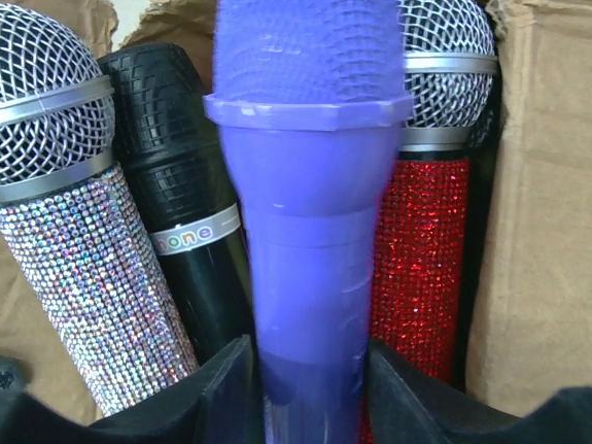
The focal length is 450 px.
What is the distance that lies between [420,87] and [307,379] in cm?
8.9

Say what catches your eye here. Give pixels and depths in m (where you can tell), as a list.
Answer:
- black mic [179, 189]: 0.154 m
- silver mic [76, 240]: 0.135 m
- red mic [421, 250]: 0.142 m
- purple mic [313, 209]: 0.101 m
- box [591, 189]

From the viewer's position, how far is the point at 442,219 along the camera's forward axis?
0.463ft

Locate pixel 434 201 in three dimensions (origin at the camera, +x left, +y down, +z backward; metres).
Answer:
(-0.044, -0.006, -0.139)

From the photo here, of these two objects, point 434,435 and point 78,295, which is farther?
point 78,295

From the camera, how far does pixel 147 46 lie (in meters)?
0.155

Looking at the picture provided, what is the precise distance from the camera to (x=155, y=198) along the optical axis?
15.5cm

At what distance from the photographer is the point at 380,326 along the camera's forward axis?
148mm

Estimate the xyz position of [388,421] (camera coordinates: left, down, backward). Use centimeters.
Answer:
(-2.0, 4.3, -9.4)

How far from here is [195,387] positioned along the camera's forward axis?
93 mm

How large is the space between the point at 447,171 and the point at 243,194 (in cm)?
6.7

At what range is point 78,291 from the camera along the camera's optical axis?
0.140 metres

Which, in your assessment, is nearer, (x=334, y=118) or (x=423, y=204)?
(x=334, y=118)

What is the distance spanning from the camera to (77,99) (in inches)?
4.89

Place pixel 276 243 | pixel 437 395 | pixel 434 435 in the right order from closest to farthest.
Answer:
pixel 434 435
pixel 437 395
pixel 276 243

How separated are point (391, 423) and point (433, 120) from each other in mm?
87

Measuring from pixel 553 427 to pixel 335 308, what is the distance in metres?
0.077

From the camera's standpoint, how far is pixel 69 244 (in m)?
0.135
